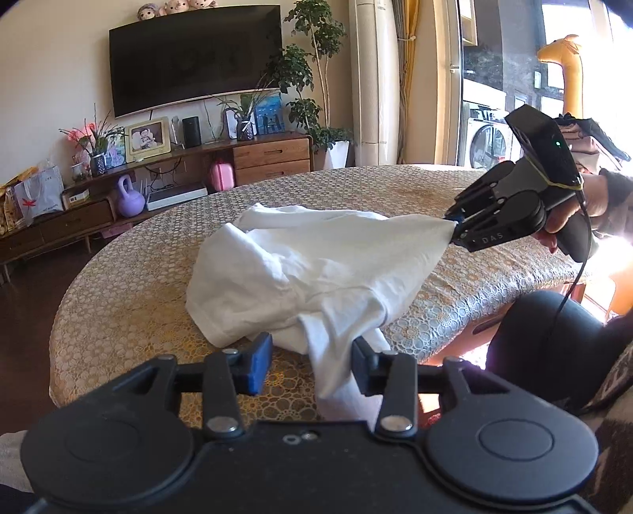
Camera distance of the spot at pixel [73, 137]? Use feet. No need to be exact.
4 feet

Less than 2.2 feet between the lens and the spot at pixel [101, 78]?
no

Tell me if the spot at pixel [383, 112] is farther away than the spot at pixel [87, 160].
yes

